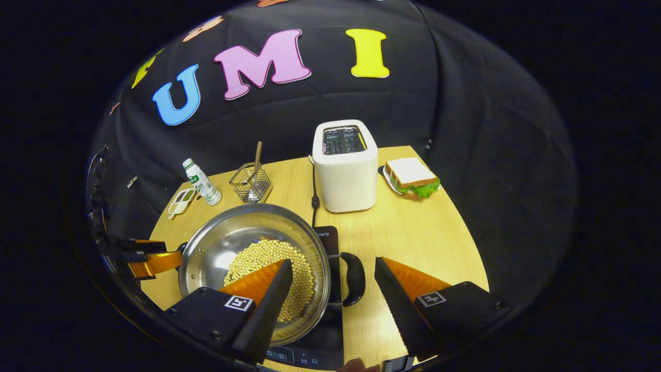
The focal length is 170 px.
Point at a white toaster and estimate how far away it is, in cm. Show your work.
Location: (344, 173)
Opposite edges: (316, 169), (378, 162)
Span in the image = √((378 − 316)² + (169 − 162)²) = 62 px
Real span ≈ 11.3 cm
Distance = focal length × real span ÷ span in the image = 170 × 11.3 ÷ 62 = 31.0 cm
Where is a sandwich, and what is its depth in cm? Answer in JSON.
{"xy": [412, 177], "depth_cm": 36.1}
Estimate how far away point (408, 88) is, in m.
0.546
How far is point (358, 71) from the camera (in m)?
0.479
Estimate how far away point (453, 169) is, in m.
0.676
